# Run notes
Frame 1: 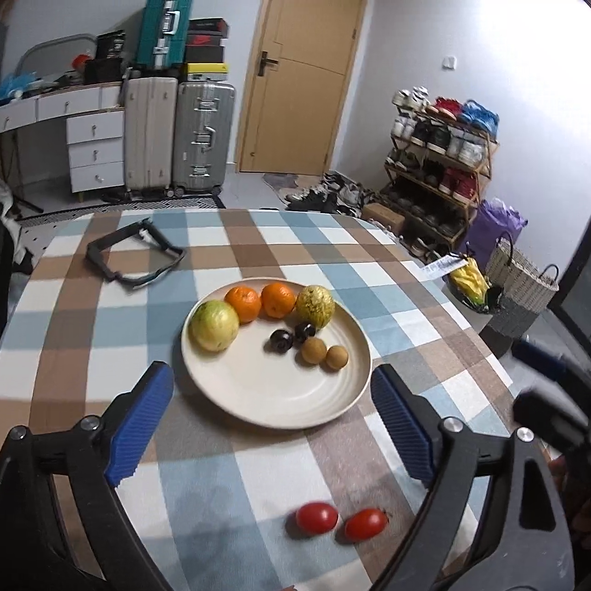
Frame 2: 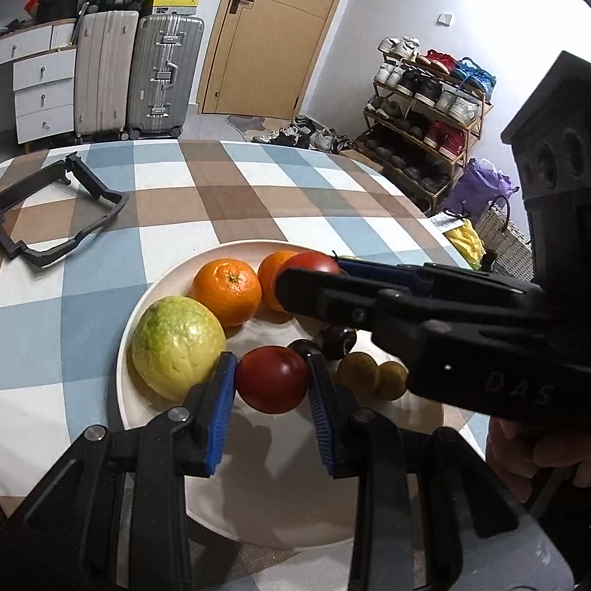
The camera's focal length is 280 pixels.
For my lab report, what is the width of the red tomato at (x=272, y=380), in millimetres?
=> 30
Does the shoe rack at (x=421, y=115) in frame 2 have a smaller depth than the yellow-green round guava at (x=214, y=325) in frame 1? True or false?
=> false
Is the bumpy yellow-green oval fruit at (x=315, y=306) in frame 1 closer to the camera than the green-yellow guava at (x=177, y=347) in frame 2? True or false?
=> false
